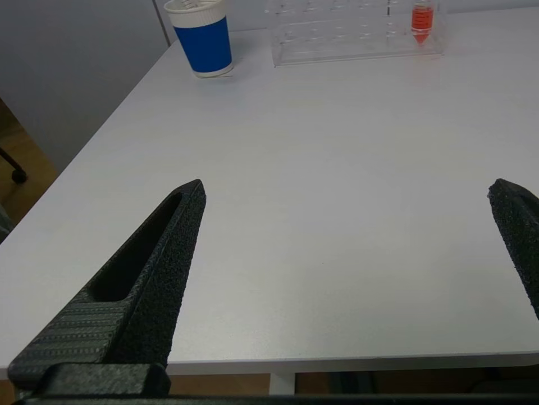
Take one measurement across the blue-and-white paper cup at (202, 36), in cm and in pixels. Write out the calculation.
Actual size: about 6.8 cm
Endpoints: (178, 40), (228, 33)
Size in pixels = sqrt((228 - 178)^2 + (40 - 33)^2) = 50 px
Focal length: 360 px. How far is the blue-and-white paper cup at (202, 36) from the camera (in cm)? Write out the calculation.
Distance = focal length * actual size / size in pixels = 360 * 6.8 / 50 = 49.0 cm
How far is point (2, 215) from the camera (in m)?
1.033
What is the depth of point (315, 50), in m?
0.535
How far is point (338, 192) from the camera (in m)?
0.315
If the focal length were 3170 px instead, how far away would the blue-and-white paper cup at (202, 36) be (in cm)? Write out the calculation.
Distance = focal length * actual size / size in pixels = 3170 * 6.8 / 50 = 431.1 cm
